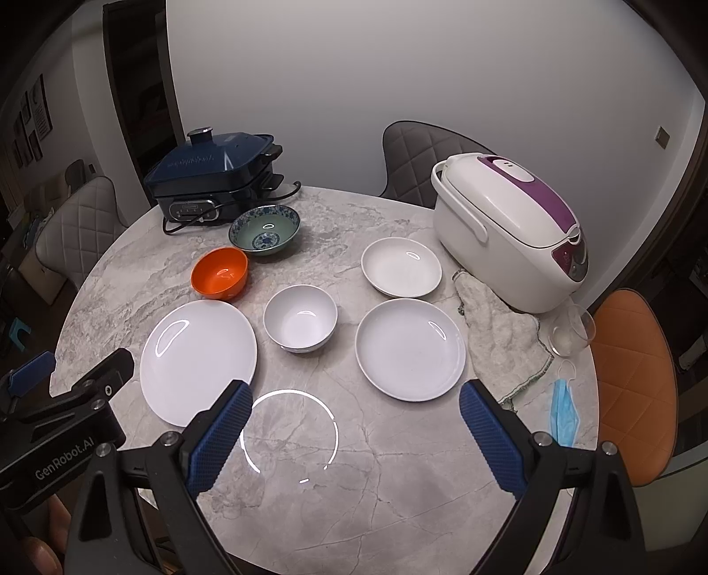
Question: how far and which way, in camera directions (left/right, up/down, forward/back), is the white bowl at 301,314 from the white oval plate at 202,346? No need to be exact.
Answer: Right: 164 mm, up: 54 mm, forward: 41 mm

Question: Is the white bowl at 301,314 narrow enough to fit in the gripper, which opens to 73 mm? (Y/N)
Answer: N

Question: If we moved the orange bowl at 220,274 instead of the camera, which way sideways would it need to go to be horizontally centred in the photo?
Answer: Right

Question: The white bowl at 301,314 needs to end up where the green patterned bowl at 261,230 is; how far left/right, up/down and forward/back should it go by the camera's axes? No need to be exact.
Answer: Left: 112 mm, up: 176 mm, forward: 103 mm

